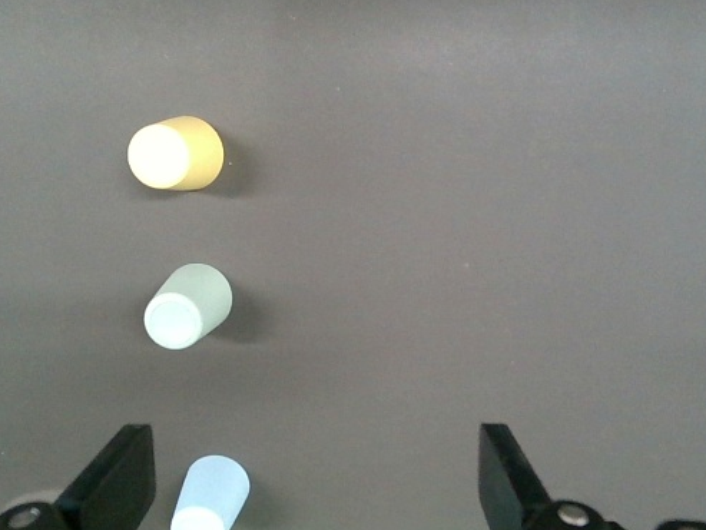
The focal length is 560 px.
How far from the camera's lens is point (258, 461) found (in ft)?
2.134

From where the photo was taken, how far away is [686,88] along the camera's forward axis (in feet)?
1.789

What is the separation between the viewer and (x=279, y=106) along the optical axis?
554mm

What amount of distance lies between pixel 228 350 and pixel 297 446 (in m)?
0.139

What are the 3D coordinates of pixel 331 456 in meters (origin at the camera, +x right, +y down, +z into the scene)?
(-0.025, 0.221, 0.647)

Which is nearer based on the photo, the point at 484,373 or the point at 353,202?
the point at 353,202

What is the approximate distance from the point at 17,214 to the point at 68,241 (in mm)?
60

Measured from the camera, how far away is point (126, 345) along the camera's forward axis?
24.32 inches

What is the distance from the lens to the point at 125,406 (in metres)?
0.636

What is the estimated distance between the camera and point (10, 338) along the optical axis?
61.7cm

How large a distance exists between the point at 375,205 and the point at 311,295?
0.120 metres

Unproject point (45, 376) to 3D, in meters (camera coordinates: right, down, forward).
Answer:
(-0.353, 0.127, 0.627)

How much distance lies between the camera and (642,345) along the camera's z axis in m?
0.610

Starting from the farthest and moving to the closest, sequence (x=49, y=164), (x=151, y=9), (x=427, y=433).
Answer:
(x=427, y=433) > (x=49, y=164) > (x=151, y=9)

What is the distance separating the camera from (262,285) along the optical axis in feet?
1.967

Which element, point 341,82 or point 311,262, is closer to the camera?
point 341,82

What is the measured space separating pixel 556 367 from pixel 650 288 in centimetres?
13.0

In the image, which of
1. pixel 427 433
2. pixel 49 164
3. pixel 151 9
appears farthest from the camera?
pixel 427 433

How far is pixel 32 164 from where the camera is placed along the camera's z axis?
57.0 centimetres

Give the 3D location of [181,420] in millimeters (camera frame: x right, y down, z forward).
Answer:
(-198, 179, 639)

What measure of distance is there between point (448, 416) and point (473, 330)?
10.5 centimetres

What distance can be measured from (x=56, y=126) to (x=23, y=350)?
0.256m

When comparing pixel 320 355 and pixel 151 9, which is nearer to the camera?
pixel 151 9
